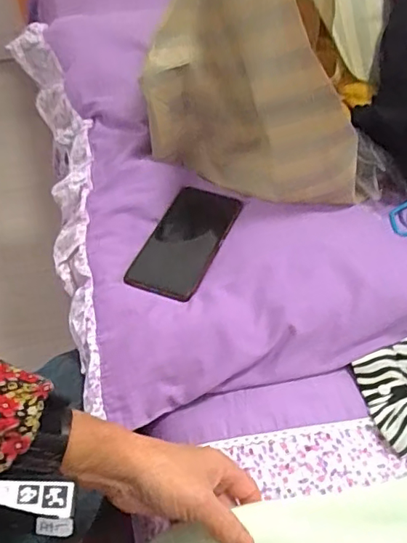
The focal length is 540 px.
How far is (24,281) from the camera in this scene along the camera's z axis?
47.82 inches

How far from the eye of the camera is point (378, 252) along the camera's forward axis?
1.895ft

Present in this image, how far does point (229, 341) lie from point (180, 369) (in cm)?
5.4

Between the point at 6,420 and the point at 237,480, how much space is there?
18.1 cm

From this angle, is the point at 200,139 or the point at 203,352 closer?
the point at 203,352

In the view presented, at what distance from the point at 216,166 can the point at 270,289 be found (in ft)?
0.776

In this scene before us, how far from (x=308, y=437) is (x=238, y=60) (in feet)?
1.360

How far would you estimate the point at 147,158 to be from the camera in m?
0.667

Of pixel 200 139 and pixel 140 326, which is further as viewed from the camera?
pixel 200 139

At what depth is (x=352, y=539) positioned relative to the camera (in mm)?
407

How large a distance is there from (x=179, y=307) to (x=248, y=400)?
115mm

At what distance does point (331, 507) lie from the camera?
42.0 cm

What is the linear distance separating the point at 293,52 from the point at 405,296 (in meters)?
0.258

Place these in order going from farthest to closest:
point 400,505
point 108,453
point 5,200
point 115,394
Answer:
point 5,200
point 115,394
point 400,505
point 108,453

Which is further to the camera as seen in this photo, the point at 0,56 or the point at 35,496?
the point at 0,56

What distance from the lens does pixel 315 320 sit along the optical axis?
1.737 ft

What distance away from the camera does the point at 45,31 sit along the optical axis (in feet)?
2.677

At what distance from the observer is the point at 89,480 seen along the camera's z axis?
1.195 ft

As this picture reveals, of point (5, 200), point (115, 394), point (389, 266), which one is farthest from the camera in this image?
point (5, 200)

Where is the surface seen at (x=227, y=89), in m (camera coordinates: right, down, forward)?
(0.027, -0.207, 0.643)

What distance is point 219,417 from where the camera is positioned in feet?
1.702

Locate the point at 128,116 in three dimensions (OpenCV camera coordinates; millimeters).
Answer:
(-94, -190, 693)

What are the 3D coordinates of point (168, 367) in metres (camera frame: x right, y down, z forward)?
(-0.034, 0.093, 0.507)
